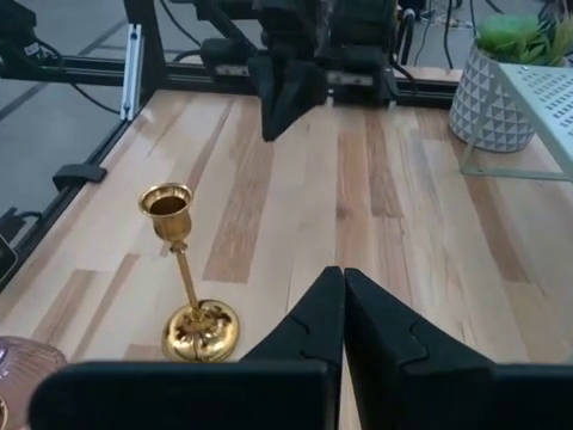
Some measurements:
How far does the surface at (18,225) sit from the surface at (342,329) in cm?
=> The surface at (342,329) and the surface at (18,225) sit about 44.3cm from each other.
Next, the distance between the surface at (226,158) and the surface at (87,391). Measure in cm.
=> A straight line from the surface at (226,158) to the surface at (87,391) would be 52.0cm long.
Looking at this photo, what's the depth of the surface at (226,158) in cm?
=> The estimated depth of the surface at (226,158) from the camera is 54.3cm.
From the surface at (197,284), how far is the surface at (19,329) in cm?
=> The distance of the surface at (197,284) from the surface at (19,329) is about 15.4cm.
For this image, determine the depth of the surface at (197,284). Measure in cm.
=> The camera sees the surface at (197,284) at a depth of 38.6cm.
